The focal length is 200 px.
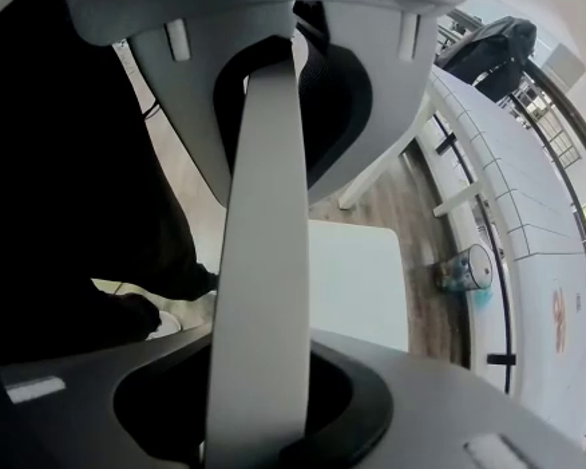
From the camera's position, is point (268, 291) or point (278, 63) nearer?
point (268, 291)

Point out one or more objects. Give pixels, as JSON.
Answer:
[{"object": "clear container", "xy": [471, 270]}]

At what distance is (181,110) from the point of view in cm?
5.5

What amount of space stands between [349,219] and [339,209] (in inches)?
2.85

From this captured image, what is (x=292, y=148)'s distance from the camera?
0.215ft

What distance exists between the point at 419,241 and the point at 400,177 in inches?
16.60

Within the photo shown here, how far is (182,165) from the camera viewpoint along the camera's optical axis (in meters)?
0.930

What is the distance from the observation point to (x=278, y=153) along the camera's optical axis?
0.064 metres

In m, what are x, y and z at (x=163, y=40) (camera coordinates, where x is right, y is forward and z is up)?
(-0.035, 0.036, 0.056)

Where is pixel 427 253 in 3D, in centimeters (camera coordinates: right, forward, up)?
(76.7, 108.0, -11.6)

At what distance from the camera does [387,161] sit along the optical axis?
696 millimetres

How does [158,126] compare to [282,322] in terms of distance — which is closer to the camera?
[282,322]

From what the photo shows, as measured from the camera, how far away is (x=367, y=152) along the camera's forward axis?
0.078 metres

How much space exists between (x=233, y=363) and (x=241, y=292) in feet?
0.055

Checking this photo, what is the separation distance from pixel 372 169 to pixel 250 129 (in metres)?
0.793

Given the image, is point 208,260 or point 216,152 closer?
point 216,152

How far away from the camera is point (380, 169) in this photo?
74.3cm

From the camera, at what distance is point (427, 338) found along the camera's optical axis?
92.6 centimetres
